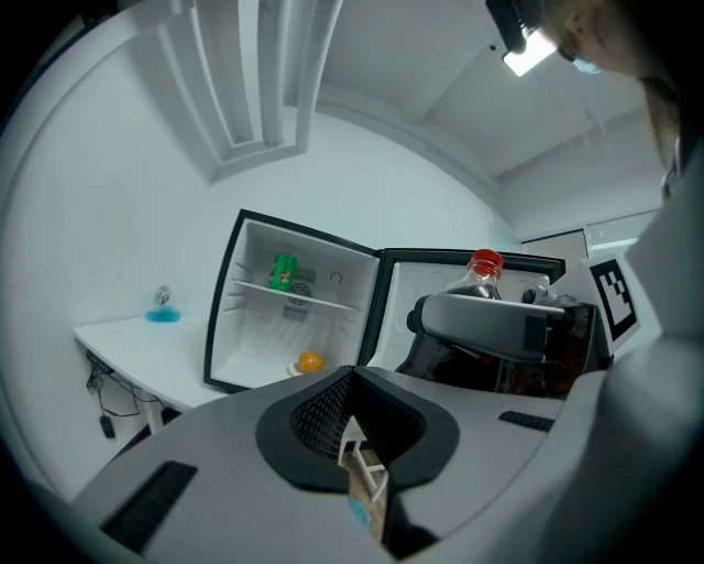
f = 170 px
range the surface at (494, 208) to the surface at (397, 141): 149.1 cm
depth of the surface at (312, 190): 93.6 cm
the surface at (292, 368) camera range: 48.8 cm
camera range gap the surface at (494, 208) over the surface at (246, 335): 108.0 cm
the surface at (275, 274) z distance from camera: 45.4 cm
